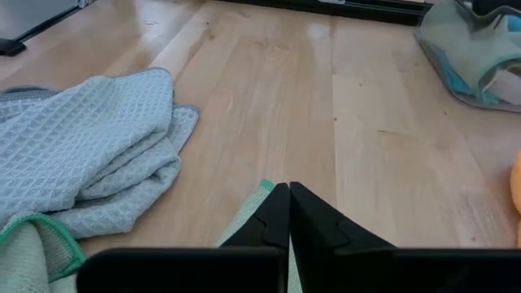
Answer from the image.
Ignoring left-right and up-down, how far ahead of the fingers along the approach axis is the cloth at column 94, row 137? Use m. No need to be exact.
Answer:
0.10 m.
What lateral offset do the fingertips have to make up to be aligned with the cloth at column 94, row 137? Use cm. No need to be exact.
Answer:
14 cm to the left.
